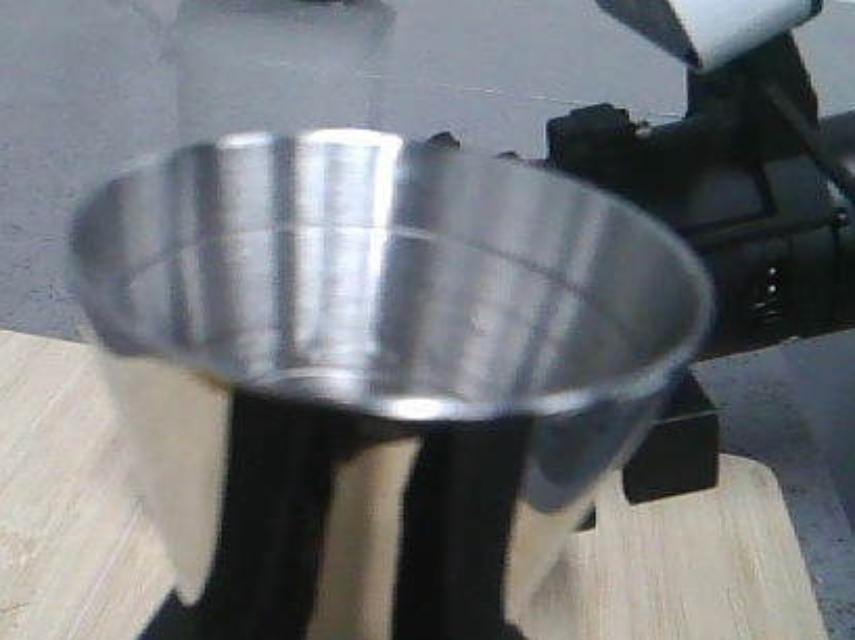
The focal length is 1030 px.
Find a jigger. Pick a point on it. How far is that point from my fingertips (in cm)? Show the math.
Where the fingertips would meet: at (328, 636), depth ≈ 11.6 cm
Jigger: at (387, 348), depth ≈ 9.9 cm
Ahead = object depth - fingertip depth = 9.9 - 11.6 = -1.7 cm
Right of the fingertips ≈ 0.6 cm
Down from the fingertips ≈ -3.3 cm
Distance = sqrt(ahead^2 + right^2 + down^2) = sqrt((-1.7)^2 + 0.6^2 + (-3.3)^2) = 3.8 cm
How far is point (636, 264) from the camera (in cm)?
8.4
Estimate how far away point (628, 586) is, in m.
0.275
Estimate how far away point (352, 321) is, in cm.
9.9
